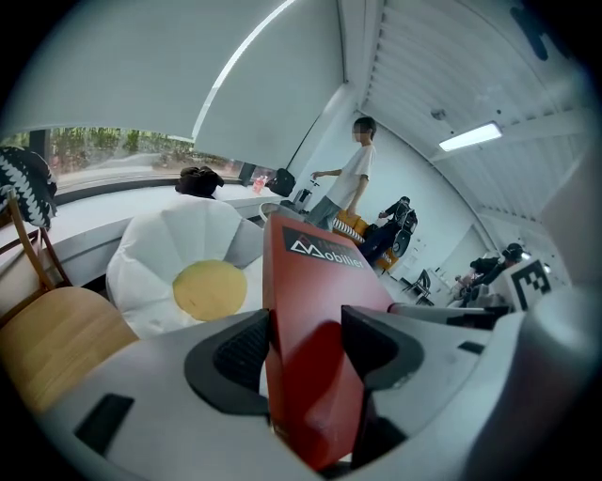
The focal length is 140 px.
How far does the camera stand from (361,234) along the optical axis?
2958 millimetres

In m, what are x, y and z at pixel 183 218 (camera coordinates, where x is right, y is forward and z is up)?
(-0.615, 0.597, 0.106)

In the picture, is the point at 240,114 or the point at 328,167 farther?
the point at 328,167

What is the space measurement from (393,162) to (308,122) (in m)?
2.099

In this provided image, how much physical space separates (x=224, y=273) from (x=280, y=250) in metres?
0.747

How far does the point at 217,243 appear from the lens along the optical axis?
767mm

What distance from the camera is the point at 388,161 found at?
8.588 feet

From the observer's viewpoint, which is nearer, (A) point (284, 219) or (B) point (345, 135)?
(A) point (284, 219)

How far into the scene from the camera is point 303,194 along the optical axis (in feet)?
9.282

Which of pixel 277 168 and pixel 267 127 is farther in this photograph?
pixel 277 168

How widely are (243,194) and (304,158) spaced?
1.352 metres

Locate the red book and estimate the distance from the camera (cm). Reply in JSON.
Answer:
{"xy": [306, 309], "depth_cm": 9.8}

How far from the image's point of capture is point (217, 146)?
2.724 feet

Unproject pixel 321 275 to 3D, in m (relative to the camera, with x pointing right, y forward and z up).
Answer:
(0.015, 0.120, -0.032)

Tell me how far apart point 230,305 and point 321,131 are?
8.212ft

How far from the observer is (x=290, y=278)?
4.21 inches

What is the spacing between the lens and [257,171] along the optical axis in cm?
178.6

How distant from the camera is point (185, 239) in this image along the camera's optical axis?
0.615m
